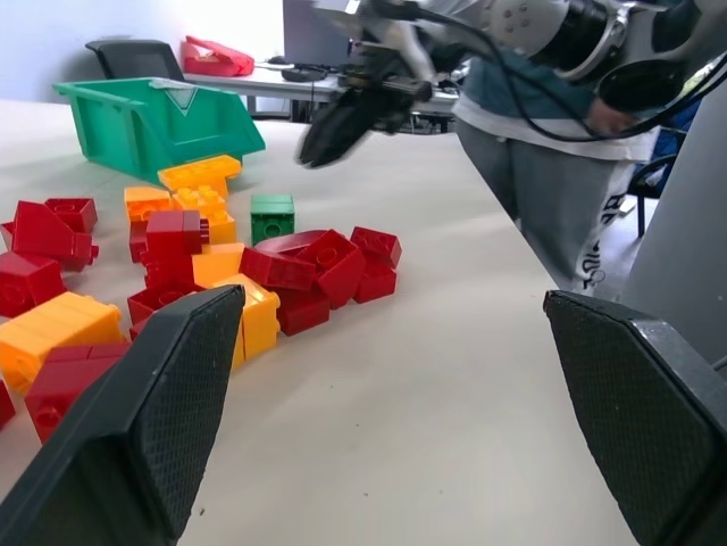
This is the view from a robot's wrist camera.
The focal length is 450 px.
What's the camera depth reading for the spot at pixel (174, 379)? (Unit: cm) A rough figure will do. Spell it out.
seven centimetres
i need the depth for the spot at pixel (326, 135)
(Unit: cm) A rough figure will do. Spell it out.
thirty-four centimetres
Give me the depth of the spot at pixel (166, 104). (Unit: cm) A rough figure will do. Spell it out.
fifty-five centimetres
